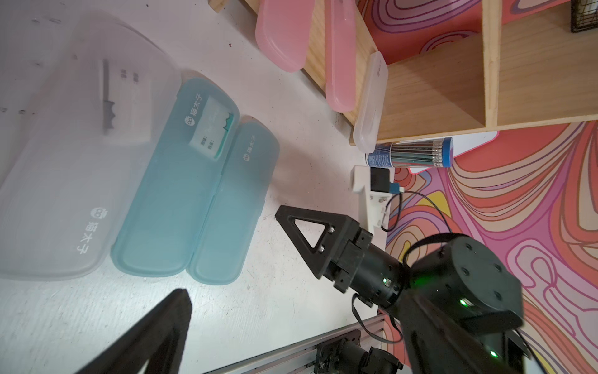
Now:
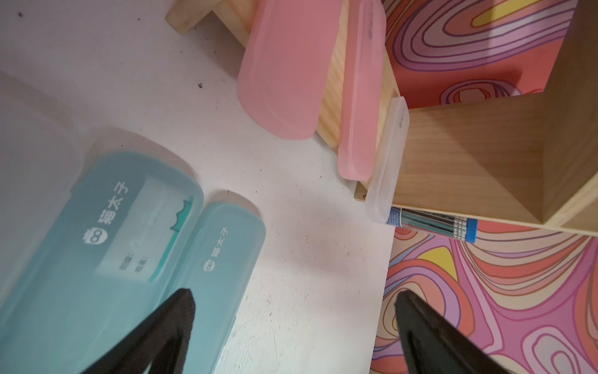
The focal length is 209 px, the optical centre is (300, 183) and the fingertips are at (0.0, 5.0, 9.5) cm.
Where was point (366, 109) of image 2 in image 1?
[343, 56]
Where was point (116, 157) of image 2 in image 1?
[194, 80]
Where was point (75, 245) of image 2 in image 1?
[181, 124]
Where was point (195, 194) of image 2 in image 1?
[234, 111]
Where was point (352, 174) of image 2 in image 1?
[337, 105]
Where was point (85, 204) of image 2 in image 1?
[183, 103]
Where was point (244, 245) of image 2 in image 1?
[266, 150]
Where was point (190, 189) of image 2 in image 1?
[231, 108]
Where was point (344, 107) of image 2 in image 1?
[326, 55]
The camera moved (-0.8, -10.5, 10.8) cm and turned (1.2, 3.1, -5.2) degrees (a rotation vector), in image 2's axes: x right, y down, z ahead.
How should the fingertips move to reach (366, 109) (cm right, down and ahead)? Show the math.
Match in image 1: (343, 56)
Lens distortion: small, but non-square pixels can throw off triangulation
Depth ≈ 26.2 cm
Right of the camera ≈ 8.3 cm
Down from the camera ≈ -8.8 cm
Offset = (right, down, depth) - fingertips = (8.3, -8.8, 26.2) - (0.0, 5.0, 9.5) = (8.3, -13.8, 16.7) cm
Is that point where the fingertips would close? no
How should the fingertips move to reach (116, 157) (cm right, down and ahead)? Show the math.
Match in image 1: (194, 80)
Lens distortion: small, but non-square pixels can throw off triangulation
Depth ≈ 13.8 cm
Right of the camera = (x - centre x) × depth / focal length = (116 - 300) × 13.8 / 209 = -12.1 cm
Down from the camera = (y - centre y) × depth / focal length = (157 - 183) × 13.8 / 209 = -1.7 cm
Offset = (right, down, depth) - fingertips = (-12.1, -1.7, 13.8) - (0.0, 5.0, 9.5) = (-12.1, -6.7, 4.3) cm
Is that point where the fingertips would close? no
